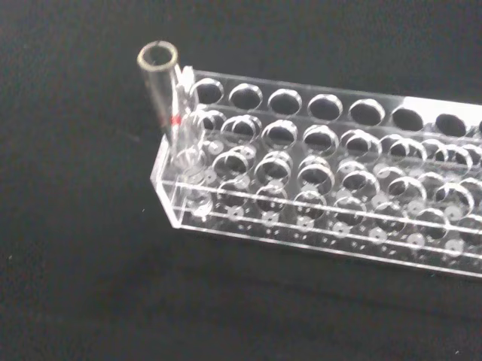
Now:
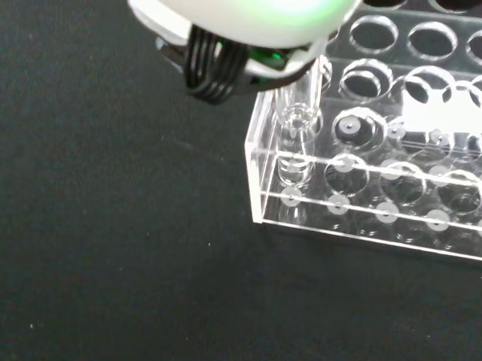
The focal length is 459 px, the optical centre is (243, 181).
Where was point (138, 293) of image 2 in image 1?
[86, 243]
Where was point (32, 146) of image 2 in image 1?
[19, 132]
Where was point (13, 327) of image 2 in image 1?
out of view
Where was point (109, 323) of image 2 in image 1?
[64, 262]
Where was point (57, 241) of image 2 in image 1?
[32, 203]
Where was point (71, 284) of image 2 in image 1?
[39, 233]
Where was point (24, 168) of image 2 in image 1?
[12, 147]
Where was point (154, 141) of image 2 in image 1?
[111, 134]
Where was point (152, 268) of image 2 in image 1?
[99, 226]
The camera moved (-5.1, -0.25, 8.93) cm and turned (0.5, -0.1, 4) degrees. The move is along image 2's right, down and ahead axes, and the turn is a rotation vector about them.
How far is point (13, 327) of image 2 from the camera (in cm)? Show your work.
Match in image 1: out of view, so can't triangulate
Depth by eye ≈ 22.2 cm
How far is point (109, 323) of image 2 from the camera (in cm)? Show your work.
Match in image 1: (64, 262)
Lens distortion: small
Corrected for the turn = (64, 262) rotated by (-0.5, 0.1, -4) degrees = (71, 278)
Parallax in y = 278 − 323 = -45 px
Pixels from centre = 278 − 181 = 97 px
Depth = (focal length × move down − pixels from centre × move ahead) / parallax = (459 × (-0.25) − 97 × 8.93) / (-45) = (-114.75 − 866.21) / (-45) = -980.96 / (-45) = 21.8 cm
